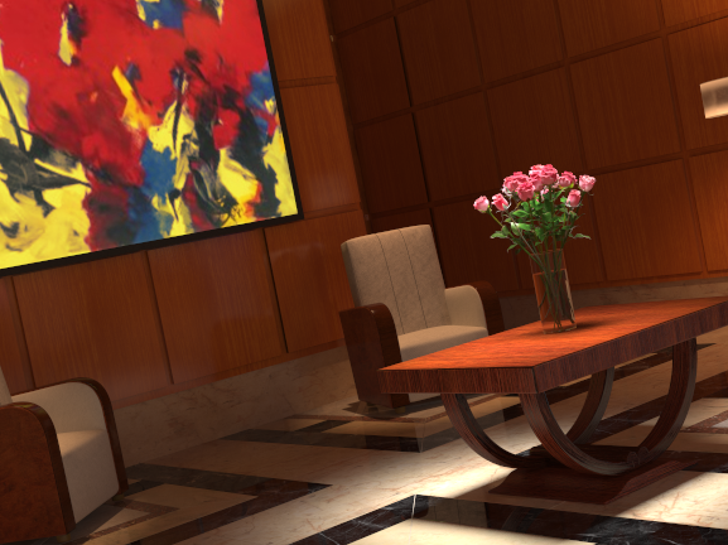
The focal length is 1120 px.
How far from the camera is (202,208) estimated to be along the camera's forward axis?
6225mm

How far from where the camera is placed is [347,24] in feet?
32.0

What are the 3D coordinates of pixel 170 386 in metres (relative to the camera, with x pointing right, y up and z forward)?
(-1.06, -0.63, 6.09)

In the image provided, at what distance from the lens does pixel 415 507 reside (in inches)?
160

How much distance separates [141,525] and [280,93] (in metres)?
3.08

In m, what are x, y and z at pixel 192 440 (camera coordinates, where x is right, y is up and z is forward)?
(-0.96, -0.94, 6.17)

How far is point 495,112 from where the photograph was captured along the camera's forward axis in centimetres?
868

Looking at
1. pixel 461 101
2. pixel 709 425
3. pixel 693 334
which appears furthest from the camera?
pixel 461 101

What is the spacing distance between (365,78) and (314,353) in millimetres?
3664

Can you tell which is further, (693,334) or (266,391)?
(266,391)

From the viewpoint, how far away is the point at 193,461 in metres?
5.73

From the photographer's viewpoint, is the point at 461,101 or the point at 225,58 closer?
the point at 225,58

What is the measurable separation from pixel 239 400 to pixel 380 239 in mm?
1236

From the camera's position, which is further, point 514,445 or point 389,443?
point 389,443

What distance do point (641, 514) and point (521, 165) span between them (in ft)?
17.3

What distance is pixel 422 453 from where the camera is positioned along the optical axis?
16.2 ft

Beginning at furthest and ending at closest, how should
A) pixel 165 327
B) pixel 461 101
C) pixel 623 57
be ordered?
pixel 461 101 → pixel 623 57 → pixel 165 327

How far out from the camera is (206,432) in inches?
245

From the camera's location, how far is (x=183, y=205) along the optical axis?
242 inches

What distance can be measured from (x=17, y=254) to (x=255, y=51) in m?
1.94

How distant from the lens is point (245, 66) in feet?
21.3

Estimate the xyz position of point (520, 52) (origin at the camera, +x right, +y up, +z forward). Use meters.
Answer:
(1.14, 1.61, 8.40)

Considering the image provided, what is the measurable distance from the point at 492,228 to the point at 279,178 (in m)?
2.77
